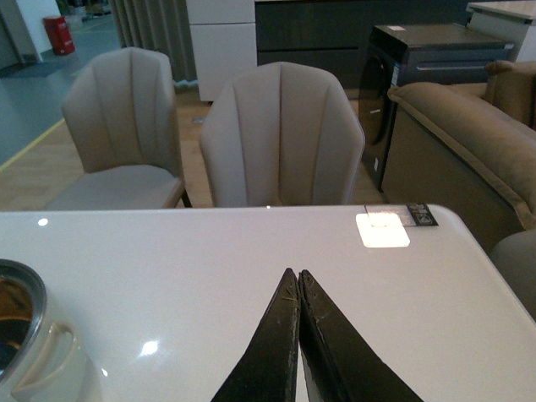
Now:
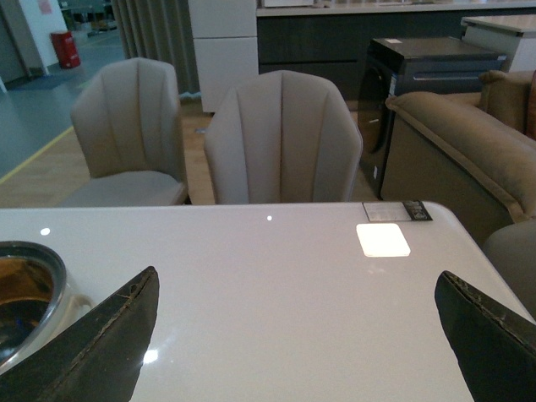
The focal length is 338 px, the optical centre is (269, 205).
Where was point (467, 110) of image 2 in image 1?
[473, 102]
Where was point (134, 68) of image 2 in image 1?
[127, 59]
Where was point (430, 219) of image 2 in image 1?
[436, 224]
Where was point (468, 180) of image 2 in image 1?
[473, 176]
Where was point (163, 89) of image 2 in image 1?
[157, 80]
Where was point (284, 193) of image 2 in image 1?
[283, 191]
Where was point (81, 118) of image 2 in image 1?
[72, 111]
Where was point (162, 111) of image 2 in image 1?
[157, 104]
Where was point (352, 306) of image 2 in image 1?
[354, 321]
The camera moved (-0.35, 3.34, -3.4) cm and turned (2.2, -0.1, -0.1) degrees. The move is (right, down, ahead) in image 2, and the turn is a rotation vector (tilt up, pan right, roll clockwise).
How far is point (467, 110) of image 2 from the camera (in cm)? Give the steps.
Same point in image 1: (473, 102)
Lens distortion: small
With the camera's turn undone = (473, 102) rotated by (-2.2, 0.1, 0.1) degrees = (472, 116)
Parallax in y = 116 - 110 = 6 px, too small to triangulate
Depth by eye ≈ 131.8 cm
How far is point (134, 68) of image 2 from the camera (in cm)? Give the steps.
Same point in image 1: (127, 59)
Lens distortion: small
With the camera's turn undone = (127, 59) rotated by (-2.2, 0.1, 0.1) degrees = (130, 74)
Parallax in y = 74 - 68 = 6 px, too small to triangulate
Depth by eye ≈ 134.1 cm
